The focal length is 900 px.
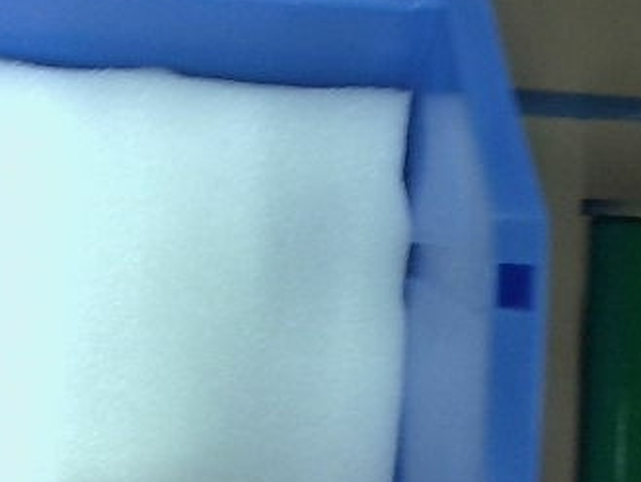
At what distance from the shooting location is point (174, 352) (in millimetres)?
307

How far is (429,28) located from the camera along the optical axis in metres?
0.283

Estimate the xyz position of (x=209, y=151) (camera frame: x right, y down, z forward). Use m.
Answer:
(-0.038, -0.031, 0.306)

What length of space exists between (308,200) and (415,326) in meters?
0.056

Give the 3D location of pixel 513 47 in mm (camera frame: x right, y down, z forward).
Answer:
(69, -70, 326)

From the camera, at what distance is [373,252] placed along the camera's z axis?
308mm

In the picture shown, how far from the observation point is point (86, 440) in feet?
1.006

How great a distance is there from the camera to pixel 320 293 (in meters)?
0.308

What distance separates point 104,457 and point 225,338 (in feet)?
0.189

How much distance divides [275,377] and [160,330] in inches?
1.66

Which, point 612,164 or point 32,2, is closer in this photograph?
point 32,2

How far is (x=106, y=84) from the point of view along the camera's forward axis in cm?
30.4

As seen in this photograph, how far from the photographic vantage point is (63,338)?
305 millimetres

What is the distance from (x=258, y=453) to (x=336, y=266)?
6.9cm

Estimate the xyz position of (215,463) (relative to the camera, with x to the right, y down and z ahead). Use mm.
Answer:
(-36, 75, 308)

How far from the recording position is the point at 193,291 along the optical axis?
30.7cm

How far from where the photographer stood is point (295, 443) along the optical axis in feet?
1.014

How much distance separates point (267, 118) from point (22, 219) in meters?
0.091

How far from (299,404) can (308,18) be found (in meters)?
0.128
